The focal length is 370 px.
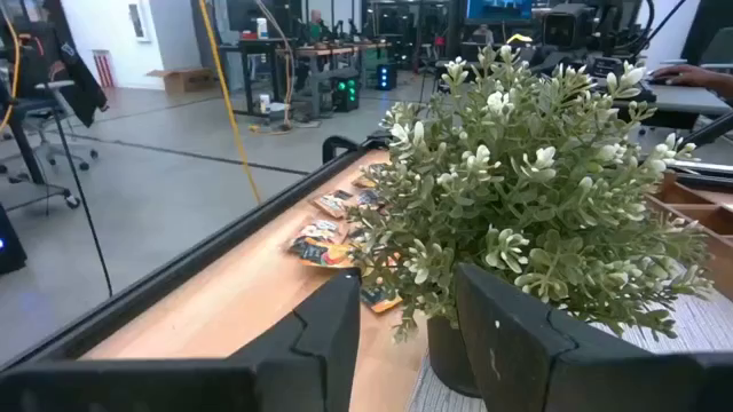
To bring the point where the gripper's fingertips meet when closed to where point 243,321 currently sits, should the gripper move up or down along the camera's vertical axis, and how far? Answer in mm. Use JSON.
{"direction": "down", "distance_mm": 84}

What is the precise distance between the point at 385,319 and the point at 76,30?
273.05 inches

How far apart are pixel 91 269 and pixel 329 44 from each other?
3.506 meters

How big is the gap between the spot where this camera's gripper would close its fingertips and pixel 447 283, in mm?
71

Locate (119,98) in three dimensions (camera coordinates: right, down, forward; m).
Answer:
(-3.476, -1.547, 5.103)

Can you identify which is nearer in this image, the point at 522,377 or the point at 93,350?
the point at 522,377

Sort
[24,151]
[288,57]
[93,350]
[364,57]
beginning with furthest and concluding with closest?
[364,57], [288,57], [24,151], [93,350]

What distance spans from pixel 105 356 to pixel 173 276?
0.096 metres

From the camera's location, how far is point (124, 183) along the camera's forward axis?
2720 mm

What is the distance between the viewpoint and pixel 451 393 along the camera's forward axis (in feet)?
0.889

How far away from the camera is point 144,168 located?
2976 millimetres

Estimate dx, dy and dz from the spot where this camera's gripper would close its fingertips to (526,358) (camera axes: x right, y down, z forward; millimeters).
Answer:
(17, 7, -45)

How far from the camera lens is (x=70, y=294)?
63.37 inches

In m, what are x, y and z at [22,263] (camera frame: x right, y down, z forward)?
(-1.710, 0.264, 1.806)

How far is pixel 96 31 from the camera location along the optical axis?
523.0 centimetres

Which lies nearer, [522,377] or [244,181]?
[522,377]

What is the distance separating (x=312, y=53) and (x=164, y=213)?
7.799 feet

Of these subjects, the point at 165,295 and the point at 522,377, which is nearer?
the point at 522,377

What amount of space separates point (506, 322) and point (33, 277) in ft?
7.602

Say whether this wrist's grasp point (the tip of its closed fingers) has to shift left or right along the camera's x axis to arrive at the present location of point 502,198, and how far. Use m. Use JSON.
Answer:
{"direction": "right", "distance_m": 0.050}

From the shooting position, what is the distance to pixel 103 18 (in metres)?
5.172

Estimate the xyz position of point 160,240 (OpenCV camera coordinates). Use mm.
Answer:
(-1137, 168, 2007)

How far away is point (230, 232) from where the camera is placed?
1.490 feet

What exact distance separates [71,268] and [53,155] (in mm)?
1805

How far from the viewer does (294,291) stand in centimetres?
37.3

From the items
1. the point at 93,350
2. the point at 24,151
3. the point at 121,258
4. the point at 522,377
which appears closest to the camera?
the point at 522,377

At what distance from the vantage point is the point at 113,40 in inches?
208.25
